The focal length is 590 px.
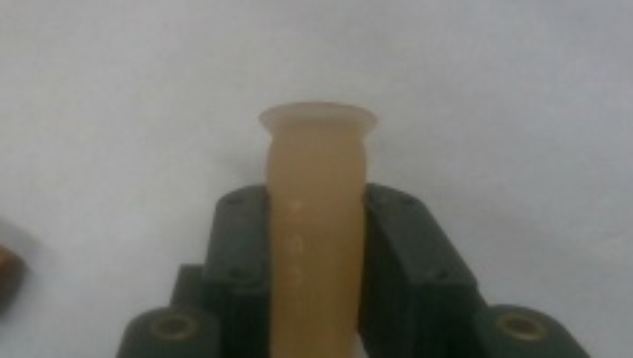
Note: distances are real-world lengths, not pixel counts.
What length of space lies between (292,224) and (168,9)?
0.073m

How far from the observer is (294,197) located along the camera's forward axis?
0.275 feet

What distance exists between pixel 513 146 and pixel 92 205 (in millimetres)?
90

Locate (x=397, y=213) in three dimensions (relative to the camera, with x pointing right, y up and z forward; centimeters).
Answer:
(1.1, -0.5, 8.5)

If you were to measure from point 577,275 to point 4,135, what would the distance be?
0.125m

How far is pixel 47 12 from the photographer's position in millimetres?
131

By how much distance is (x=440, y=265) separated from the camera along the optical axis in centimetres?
7.3

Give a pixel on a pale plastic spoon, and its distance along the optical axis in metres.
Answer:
[313, 273], 0.084 metres

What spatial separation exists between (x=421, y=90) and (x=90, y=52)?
0.075 metres

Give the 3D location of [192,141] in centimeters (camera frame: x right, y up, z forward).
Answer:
(-2.7, 0.8, 12.6)

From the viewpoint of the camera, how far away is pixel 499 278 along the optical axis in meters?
0.122

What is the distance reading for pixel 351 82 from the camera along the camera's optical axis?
0.130 metres

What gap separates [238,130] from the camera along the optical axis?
0.127m

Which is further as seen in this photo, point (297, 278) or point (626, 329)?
point (626, 329)

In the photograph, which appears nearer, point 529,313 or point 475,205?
point 529,313

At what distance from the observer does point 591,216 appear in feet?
0.412

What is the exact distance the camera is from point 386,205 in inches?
3.43
